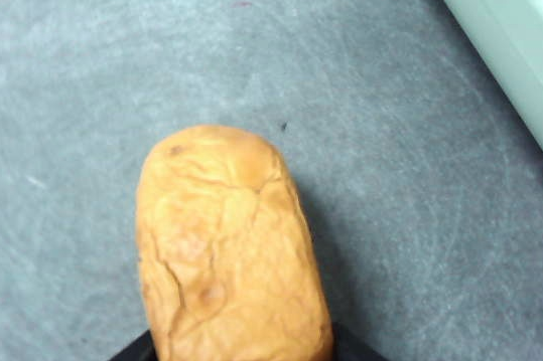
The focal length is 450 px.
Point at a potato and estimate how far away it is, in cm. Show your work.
Position in the image: (239, 318)
Edge pixels: (143, 298), (316, 267)
Apparent span = sqrt((316 - 143)^2 + (298 - 267)^2) = 176 px
Actual span ≈ 4.2 cm
Distance from the camera = focal length * actual span / apparent span = 450 * 4.2 / 176 = 10.7 cm
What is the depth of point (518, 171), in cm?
15.8
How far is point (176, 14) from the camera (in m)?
0.20
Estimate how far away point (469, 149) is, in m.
0.16
